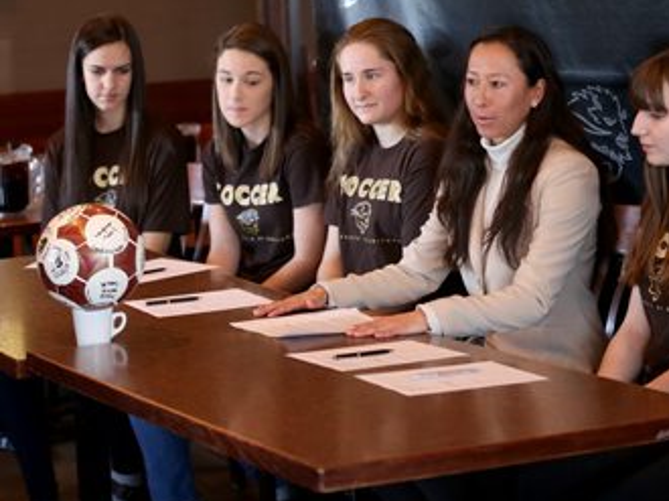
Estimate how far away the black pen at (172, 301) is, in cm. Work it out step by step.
Edge pixels: (145, 303), (199, 297)
True size across the line of sight: about 11.2 cm
Size in the image = sqrt((199 - 145)^2 + (303 - 297)^2) = 54 px
Focal length: about 1750 px
Depth = focal length * true size / size in the image = 1750 * 11.2 / 54 = 363.0 cm
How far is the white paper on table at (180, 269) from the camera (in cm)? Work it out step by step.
Edge pixels: (139, 281), (212, 267)
True size across the line of sight: about 17.2 cm
Size in the image = sqrt((212 - 139)^2 + (281 - 267)^2) = 74 px
Depth = focal length * true size / size in the image = 1750 * 17.2 / 74 = 406.8 cm
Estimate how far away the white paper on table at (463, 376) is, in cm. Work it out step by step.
Edge pixels: (357, 376), (545, 379)
True size across the line of sight: about 29.8 cm
Size in the image = sqrt((545 - 357)^2 + (379 - 376)^2) = 188 px
Depth = focal length * true size / size in the image = 1750 * 29.8 / 188 = 277.4 cm
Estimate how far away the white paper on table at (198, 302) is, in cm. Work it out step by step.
Edge pixels: (137, 310), (260, 295)
True size across the line of sight: about 25.3 cm
Size in the image = sqrt((260 - 137)^2 + (310 - 295)^2) = 124 px
Depth = focal length * true size / size in the image = 1750 * 25.3 / 124 = 357.1 cm
